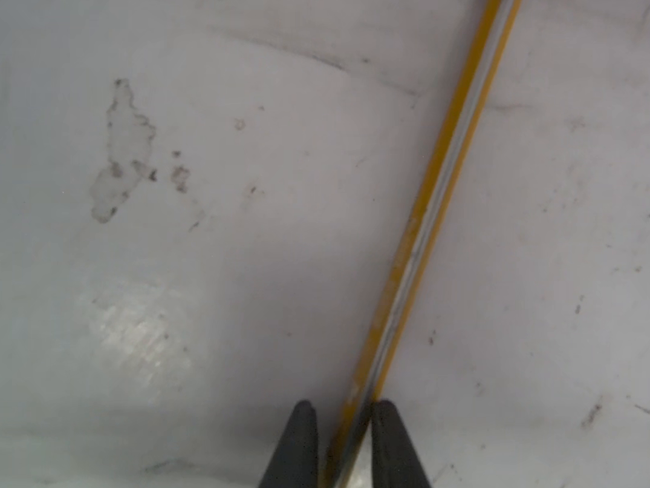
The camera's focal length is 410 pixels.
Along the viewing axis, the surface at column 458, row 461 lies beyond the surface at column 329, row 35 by 2.1 cm.
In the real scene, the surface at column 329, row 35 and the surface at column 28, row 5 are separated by 6.3 cm, point to point.
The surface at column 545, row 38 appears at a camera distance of 9.0 cm.
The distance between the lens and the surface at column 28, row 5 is 8.4 cm.
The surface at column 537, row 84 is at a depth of 9.2 cm.
